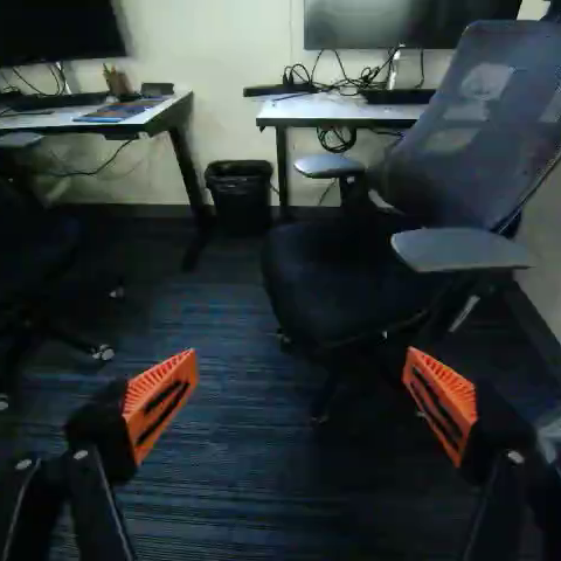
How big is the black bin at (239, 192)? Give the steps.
Actual span ≈ 43.2 cm
Edges: (239, 160), (239, 235)
Apparent span = 235 - 160 = 75 px
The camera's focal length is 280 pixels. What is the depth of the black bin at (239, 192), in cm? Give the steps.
Depth = focal length * actual span / apparent span = 280 * 43.2 / 75 = 161.3 cm
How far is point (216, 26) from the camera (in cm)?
122.4
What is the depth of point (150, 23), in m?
1.229
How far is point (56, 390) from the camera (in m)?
1.074
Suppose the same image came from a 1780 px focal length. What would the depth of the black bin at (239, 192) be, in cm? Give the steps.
Depth = focal length * actual span / apparent span = 1780 * 43.2 / 75 = 1025.3 cm
